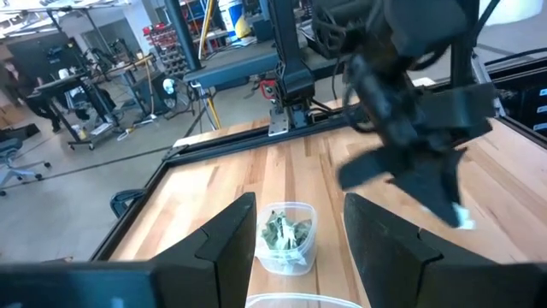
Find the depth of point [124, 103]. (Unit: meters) Around 4.169 m
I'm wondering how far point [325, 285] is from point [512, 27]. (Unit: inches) Around 148.5 in
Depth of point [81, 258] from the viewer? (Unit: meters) Around 1.898 m
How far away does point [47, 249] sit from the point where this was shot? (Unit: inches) Around 83.0 in
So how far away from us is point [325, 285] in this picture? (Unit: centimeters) Around 32.6 cm
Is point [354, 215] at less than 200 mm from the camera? Yep
